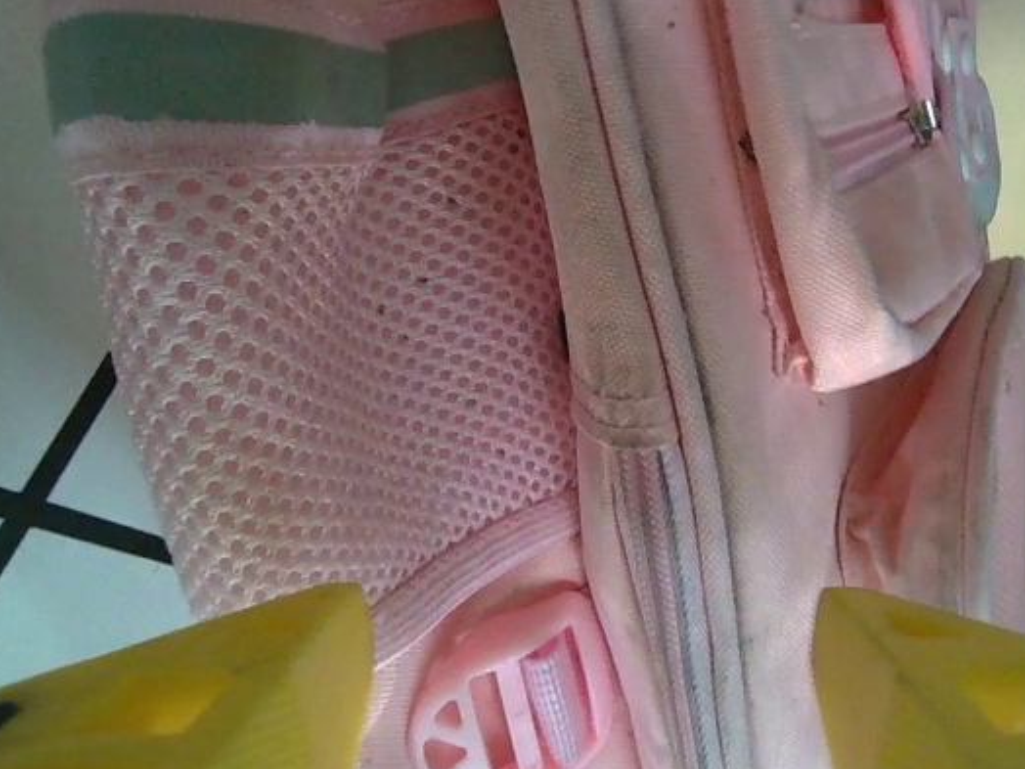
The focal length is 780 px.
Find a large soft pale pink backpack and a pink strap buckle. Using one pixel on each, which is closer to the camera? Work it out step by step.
Large soft pale pink backpack: at (695, 177), depth: about 11.2 cm
Pink strap buckle: at (513, 709), depth: about 14.0 cm
Comparison: 11.2 < 14.0
Closer to the camera: large soft pale pink backpack
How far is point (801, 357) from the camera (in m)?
0.122
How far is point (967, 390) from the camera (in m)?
0.157
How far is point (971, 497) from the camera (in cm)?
14.0
